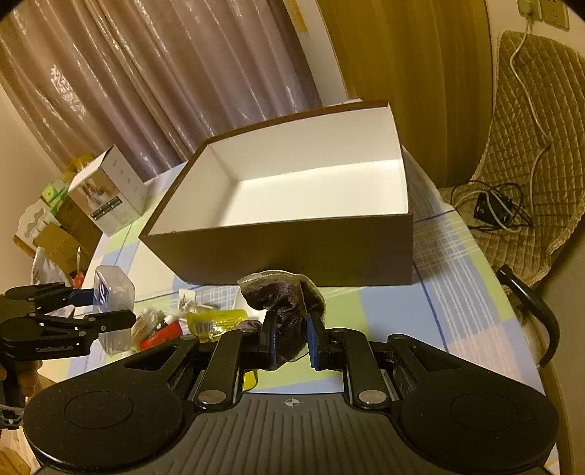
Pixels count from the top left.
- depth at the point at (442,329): 249 mm
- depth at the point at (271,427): 48 mm
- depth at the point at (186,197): 428 mm
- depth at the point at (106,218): 596 mm
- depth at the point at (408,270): 271 mm
